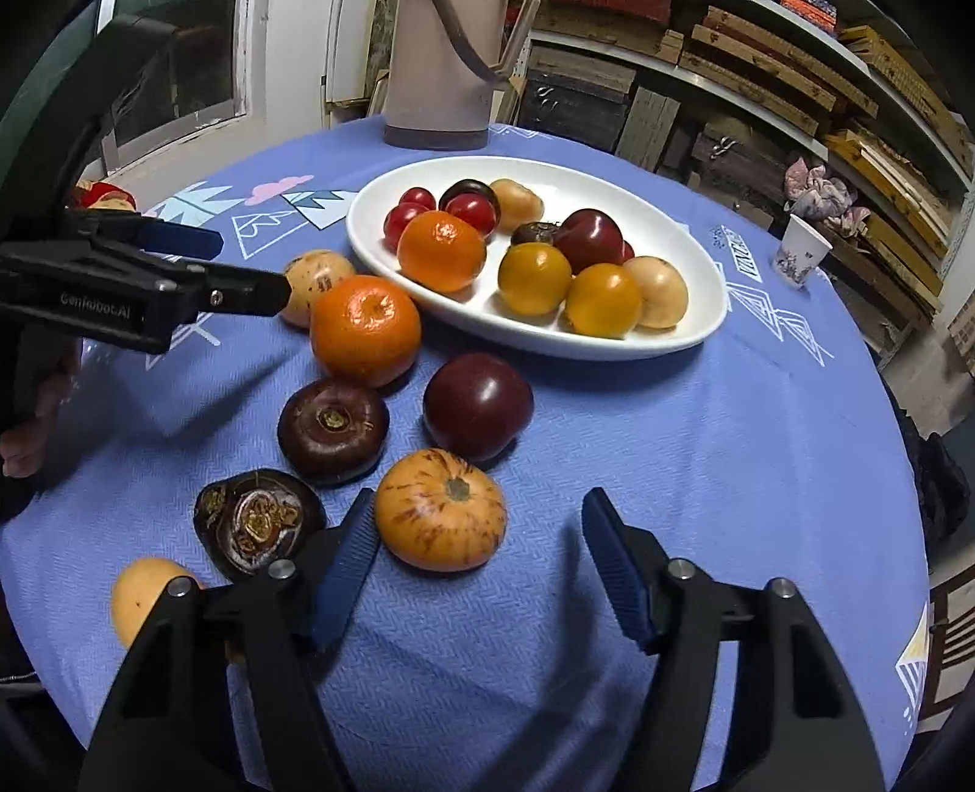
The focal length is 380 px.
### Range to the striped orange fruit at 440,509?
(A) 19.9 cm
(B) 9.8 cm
(B)

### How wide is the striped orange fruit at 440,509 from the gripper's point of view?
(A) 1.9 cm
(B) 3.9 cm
(B)

